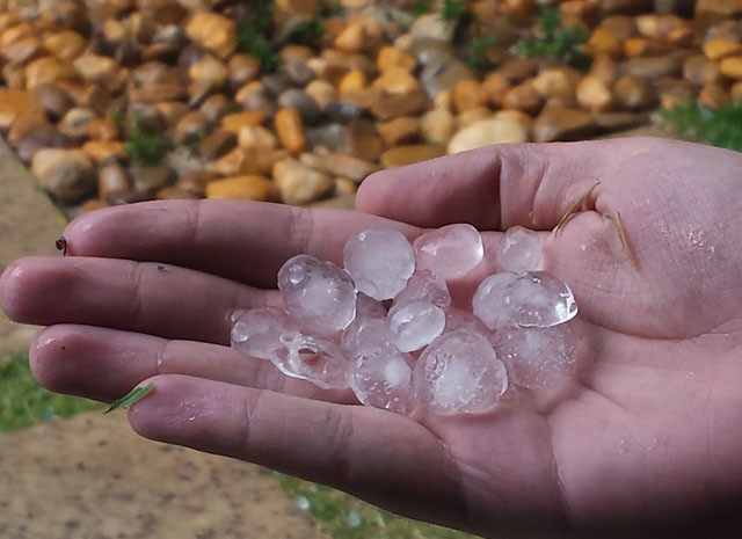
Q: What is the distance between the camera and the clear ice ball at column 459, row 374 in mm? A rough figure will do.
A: Roughly 308 mm from the viewpoint.
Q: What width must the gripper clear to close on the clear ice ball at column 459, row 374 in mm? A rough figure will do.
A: About 20 mm across.
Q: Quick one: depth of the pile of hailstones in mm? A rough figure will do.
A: I'd say 326 mm.
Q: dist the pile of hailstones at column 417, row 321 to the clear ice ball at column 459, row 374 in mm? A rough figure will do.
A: It's about 23 mm.
